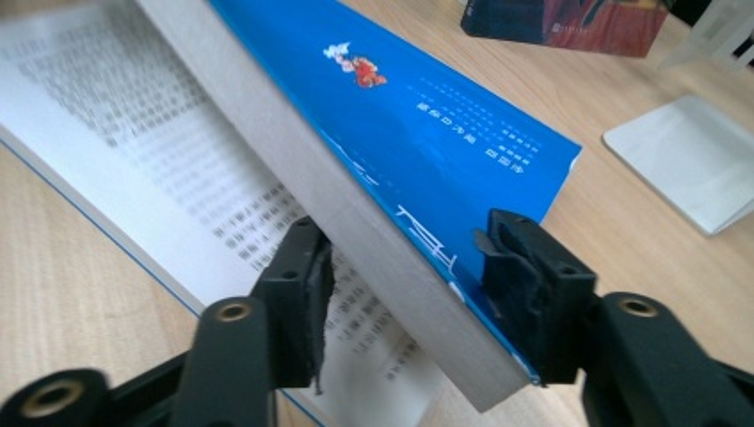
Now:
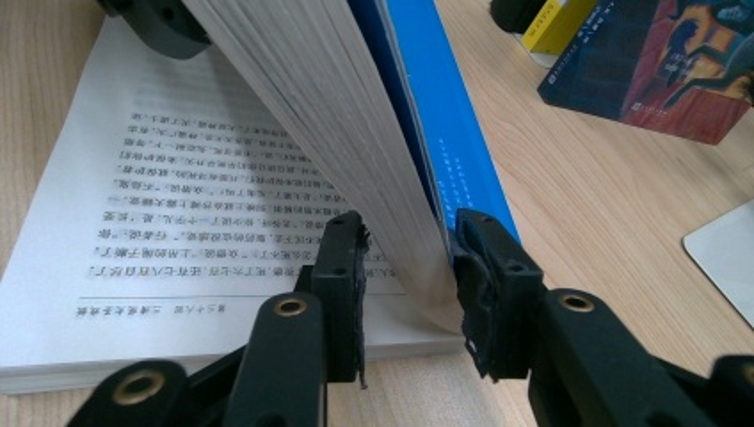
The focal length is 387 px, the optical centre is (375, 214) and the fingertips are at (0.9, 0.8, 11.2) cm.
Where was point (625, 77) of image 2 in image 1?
[537, 1]
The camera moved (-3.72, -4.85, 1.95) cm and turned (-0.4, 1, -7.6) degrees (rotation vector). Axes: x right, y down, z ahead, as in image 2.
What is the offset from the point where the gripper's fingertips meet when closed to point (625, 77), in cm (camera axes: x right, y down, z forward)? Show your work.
Match in image 1: (537, 1)
Lens distortion: small
Corrected for the turn = (537, 1) rotated by (0.4, -1, 7.6) degrees = (556, 22)
Disparity in x = 556 - 625 = -69 px
Pixels from centre = 556 - 375 = 181 px
Depth = (focal length * move right - pixels from centre * move ahead) / disparity = (387 * (-3.72) - 181 * 1.95) / (-69) = (-1439.64 - 352.95) / (-69) = -1792.59 / (-69) = 26.0 cm
Right of the camera ≈ 17.0 cm
Down from the camera ≈ -9.3 cm
From the fingertips = (right, down, depth) - fingertips = (17.0, -9.3, 26.0) - (0.9, 0.8, 11.2) = (16.1, -10.1, 14.8) cm
Between the fingers? no
